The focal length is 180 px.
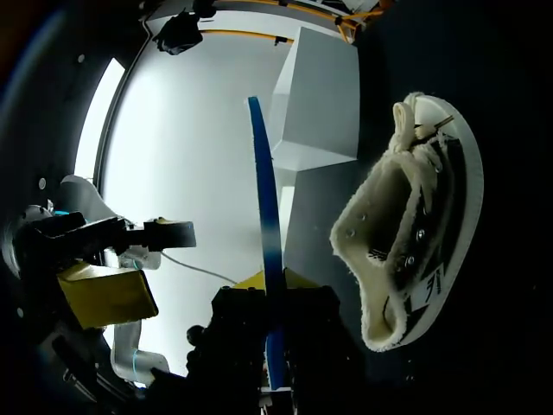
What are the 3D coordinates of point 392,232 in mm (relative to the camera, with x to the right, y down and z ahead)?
(107, 25, 144)

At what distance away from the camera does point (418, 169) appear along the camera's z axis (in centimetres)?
9.0

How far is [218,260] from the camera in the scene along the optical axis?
1.517 meters

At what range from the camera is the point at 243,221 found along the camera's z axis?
59.89 inches

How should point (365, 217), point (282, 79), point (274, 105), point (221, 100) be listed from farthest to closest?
point (221, 100), point (274, 105), point (282, 79), point (365, 217)

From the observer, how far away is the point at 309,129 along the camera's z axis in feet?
0.911

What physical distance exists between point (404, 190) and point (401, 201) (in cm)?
1.2

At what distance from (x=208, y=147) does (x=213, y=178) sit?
0.883 ft

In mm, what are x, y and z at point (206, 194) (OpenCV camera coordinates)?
(-593, -93, 1438)

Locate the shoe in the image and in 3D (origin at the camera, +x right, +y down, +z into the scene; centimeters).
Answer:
(406,251), at (7.4, 2.6, 8.4)

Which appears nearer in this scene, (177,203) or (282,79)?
(282,79)

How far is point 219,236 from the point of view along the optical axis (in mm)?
1496

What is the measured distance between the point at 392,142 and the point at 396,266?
95mm

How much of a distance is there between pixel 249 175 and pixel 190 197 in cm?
53.7

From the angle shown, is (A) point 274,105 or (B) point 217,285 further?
(B) point 217,285

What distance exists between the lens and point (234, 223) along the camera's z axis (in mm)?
1508

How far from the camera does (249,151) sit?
4.780 ft

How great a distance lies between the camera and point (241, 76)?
4.434 ft
